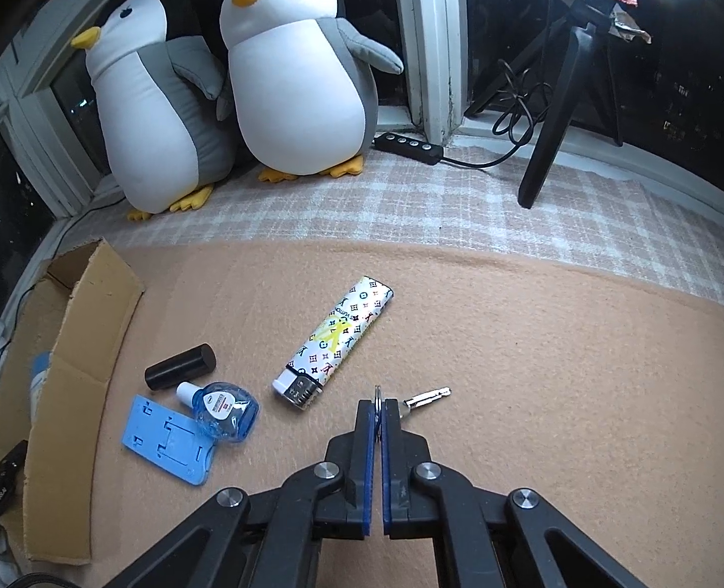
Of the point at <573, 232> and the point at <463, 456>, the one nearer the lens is the point at <463, 456>.
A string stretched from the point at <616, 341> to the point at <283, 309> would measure 0.208 m.
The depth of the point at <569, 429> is 0.119 m.
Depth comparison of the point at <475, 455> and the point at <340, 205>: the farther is the point at <340, 205>.
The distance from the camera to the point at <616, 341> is 0.139 m.
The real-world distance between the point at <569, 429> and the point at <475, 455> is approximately 0.052 m.
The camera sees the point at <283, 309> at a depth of 0.191 m.
